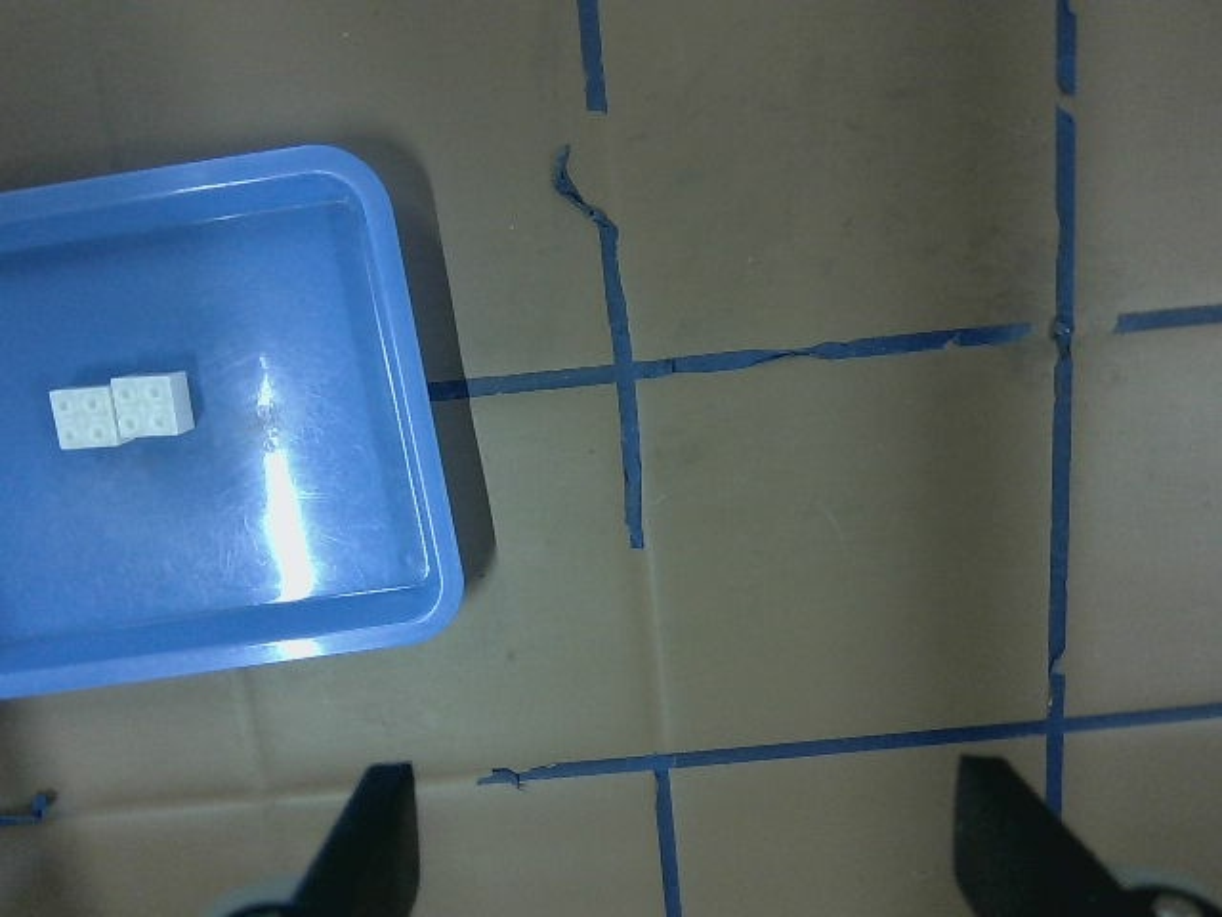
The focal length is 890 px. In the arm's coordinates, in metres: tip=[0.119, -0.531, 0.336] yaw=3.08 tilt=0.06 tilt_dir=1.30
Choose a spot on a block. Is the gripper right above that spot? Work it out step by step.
Block: at (83, 411)
Spot straight below the gripper: (644, 461)
Error right in the picture ≈ -0.299 m
Error up in the picture ≈ 0.037 m
Picture right, in the arm's axes = (cos(yaw), sin(yaw)) = (cos(3.08), sin(3.08)) = (-0.998, 0.062)
Picture up, in the arm's axes = (-sin(yaw), cos(yaw)) = (-0.062, -0.998)
Move = error right × picture right + error up × picture up = -0.299 × (-0.998, 0.062) + 0.037 × (-0.062, -0.998) = (0.296, -0.055) m
Target = tip + move = (0.119, -0.531) + (0.296, -0.055) = (0.415, -0.586) m
Distance to move = √(0.296² + (-0.055)²) = 0.301 m
Lined up (within 0.02 m)? 0.301 ≥ 0.02, so no
